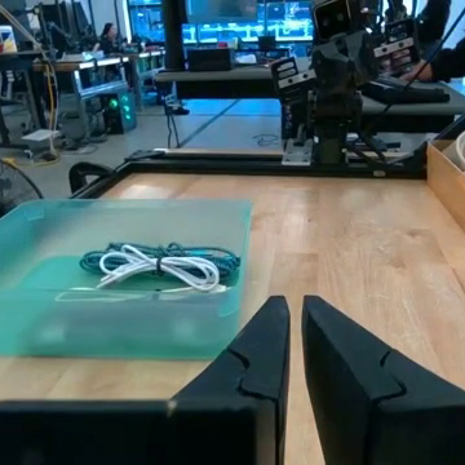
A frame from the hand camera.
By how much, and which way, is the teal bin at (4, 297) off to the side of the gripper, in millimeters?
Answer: To be in line with the teal bin at (4, 297), the fingertips should slide 190 millimeters to the left.
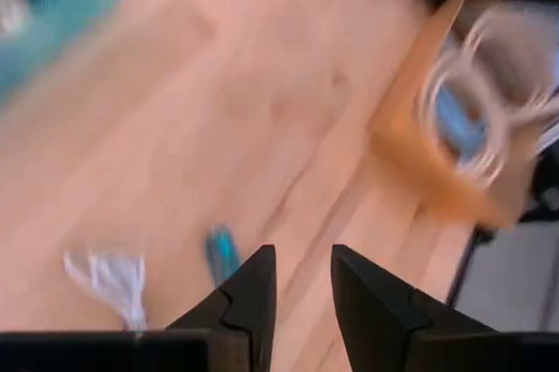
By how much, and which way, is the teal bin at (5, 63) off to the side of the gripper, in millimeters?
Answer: To be in line with the teal bin at (5, 63), the fingertips should slide 189 millimeters to the left.
